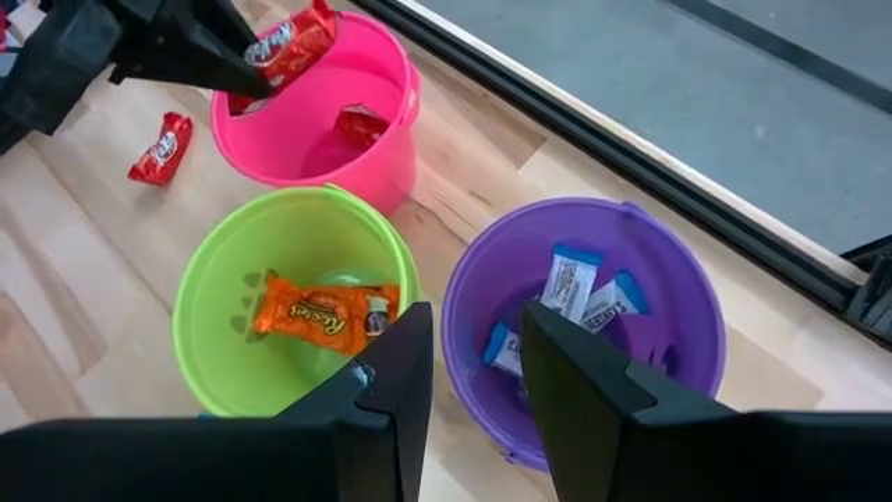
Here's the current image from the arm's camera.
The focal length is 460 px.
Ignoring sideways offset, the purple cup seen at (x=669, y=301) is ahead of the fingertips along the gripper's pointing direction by 15 cm.
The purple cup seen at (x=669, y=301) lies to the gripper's right.
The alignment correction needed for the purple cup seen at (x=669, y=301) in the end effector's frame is 13 cm to the right and 7 cm down.
